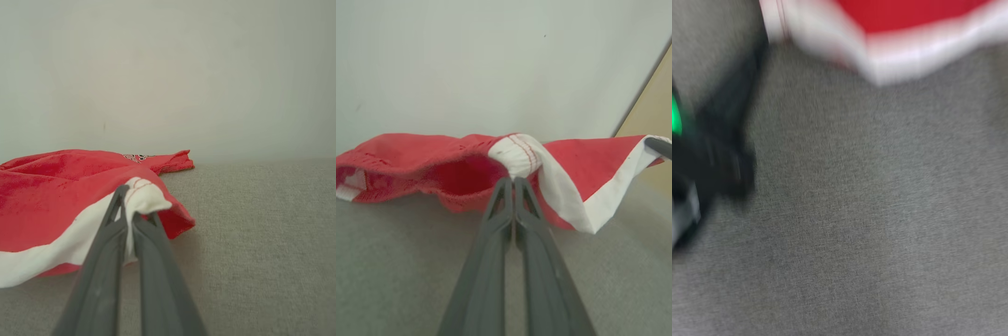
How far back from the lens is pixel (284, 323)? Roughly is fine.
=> The depth is 14 centimetres.
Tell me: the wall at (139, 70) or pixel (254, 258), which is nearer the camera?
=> Pixel (254, 258) is the nearer one.
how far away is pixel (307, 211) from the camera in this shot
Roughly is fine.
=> I'd estimate 22 centimetres.
